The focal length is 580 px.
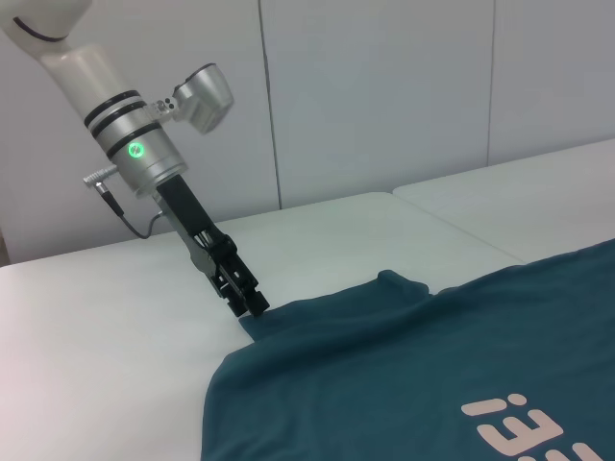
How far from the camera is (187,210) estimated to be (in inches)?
20.28

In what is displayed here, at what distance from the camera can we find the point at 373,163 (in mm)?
958

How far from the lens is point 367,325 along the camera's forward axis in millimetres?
552

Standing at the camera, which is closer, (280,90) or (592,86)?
(280,90)

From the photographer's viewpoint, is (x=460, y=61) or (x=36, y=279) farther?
(x=460, y=61)

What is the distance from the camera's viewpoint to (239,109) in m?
0.854

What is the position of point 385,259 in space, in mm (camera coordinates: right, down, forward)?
(89, 32, 711)

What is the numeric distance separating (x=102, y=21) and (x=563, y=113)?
2.564 feet

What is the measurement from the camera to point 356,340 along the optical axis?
1.757 feet

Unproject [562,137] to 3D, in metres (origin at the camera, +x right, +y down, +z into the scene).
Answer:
(0.456, -0.175, 1.075)

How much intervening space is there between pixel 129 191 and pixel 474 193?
1.694 ft

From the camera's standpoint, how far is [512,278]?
637mm

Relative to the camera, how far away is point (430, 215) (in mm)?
832

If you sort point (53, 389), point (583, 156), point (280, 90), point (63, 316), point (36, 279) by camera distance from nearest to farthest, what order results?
point (53, 389), point (63, 316), point (36, 279), point (280, 90), point (583, 156)

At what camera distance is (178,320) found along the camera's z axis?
2.008 feet

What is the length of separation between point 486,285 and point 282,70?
439mm

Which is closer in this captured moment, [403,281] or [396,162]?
[403,281]

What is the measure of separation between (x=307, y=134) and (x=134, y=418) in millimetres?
543

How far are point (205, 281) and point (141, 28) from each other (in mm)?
351

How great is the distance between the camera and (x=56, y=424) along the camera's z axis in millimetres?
471

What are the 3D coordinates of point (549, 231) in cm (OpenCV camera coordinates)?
(30.1, -0.2, 74.9)

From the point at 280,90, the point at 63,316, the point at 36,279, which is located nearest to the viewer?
the point at 63,316

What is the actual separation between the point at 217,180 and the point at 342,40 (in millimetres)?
279
